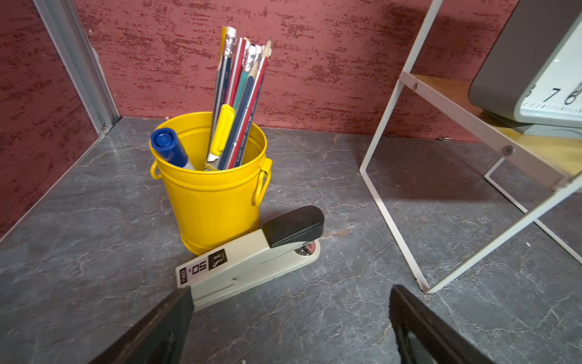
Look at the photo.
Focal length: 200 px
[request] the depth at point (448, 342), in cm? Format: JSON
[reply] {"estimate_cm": 6.2}
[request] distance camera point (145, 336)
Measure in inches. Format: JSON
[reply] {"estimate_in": 2.6}
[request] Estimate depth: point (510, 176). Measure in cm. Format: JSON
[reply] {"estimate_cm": 44.8}
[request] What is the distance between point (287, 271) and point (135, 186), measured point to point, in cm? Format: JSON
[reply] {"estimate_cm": 22.8}
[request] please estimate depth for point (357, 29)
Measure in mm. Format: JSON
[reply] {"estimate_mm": 378}
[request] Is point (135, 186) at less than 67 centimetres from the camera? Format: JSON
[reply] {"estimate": true}
